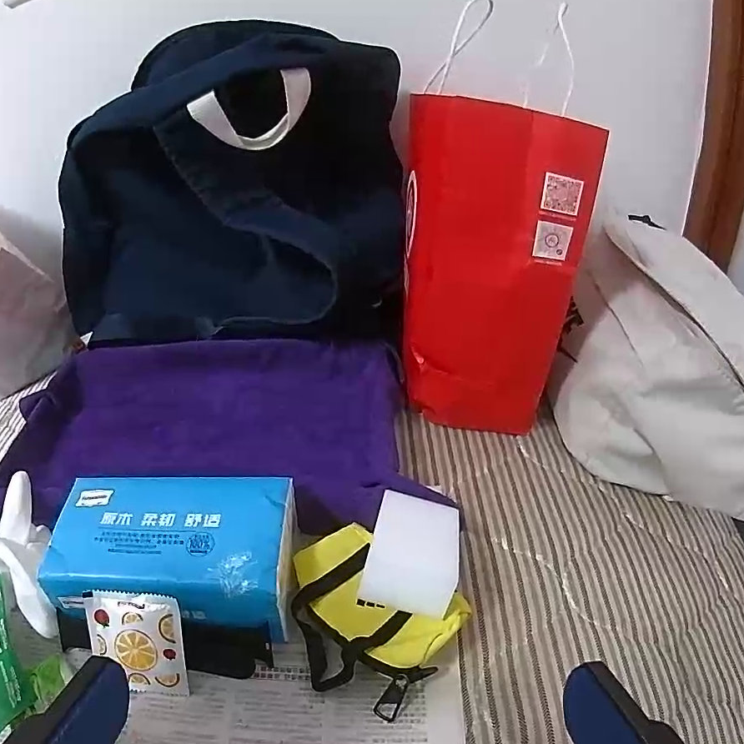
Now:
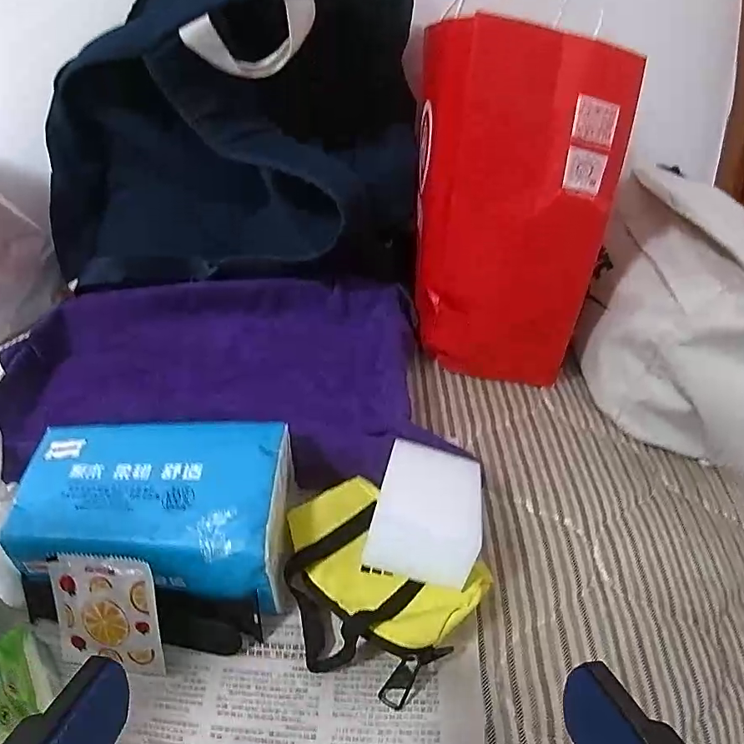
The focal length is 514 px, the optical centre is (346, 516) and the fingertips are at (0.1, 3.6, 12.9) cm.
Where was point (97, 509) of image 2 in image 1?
[127, 552]
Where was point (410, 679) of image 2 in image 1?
[401, 695]
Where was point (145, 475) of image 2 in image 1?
[170, 522]
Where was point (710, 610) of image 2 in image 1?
[670, 632]
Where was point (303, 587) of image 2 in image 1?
[307, 619]
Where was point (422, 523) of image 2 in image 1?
[408, 562]
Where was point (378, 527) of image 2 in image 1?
[371, 566]
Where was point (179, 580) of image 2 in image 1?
[201, 614]
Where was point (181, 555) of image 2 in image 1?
[203, 592]
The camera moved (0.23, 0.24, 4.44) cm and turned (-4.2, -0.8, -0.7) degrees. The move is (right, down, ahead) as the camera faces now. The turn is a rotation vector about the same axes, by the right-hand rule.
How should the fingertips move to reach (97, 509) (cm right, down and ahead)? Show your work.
Match in image 1: (127, 552)
Lens distortion: too large to triangulate
Estimated depth ≈ 23.6 cm
Right of the camera ≈ -12.5 cm
Down from the camera ≈ -0.3 cm
Offset = (right, down, depth) - fingertips = (-12.5, -0.3, 23.6) - (0.1, 3.6, 12.9) = (-12.6, -3.9, 10.7) cm
Would closing now pinch that exact spot? no
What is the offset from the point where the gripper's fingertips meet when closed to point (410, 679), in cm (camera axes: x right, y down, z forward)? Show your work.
Match in image 1: (401, 695)
Lens distortion: too large to triangulate
Estimated depth ≈ 23.2 cm
Right of the camera ≈ 3.0 cm
Down from the camera ≈ 7.7 cm
Offset = (right, down, depth) - fingertips = (3.0, 7.7, 23.2) - (0.1, 3.6, 12.9) = (2.9, 4.1, 10.3) cm
Would closing now pinch that exact spot? no
